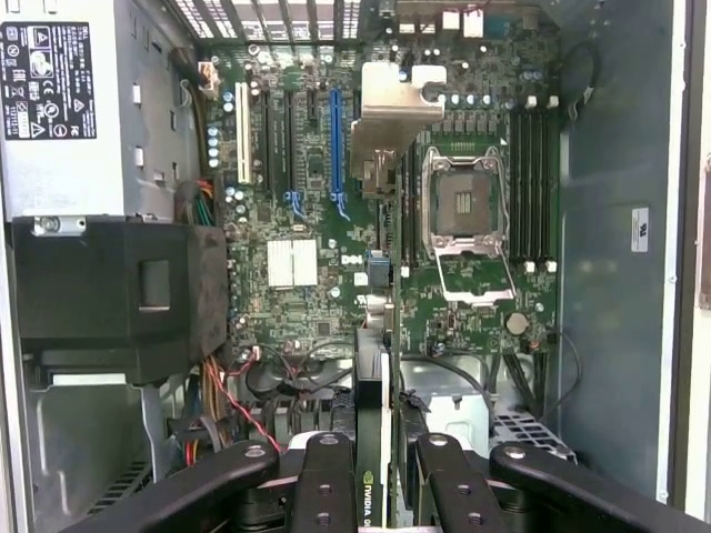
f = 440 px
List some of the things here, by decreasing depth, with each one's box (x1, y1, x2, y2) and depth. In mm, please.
1. metal CPU socket: [434, 169, 495, 237]; 402 mm
2. green motherboard: [208, 19, 561, 355]; 398 mm
3. gray metal computer case: [0, 0, 701, 533]; 314 mm
4. black plastic box: [12, 217, 228, 384]; 261 mm

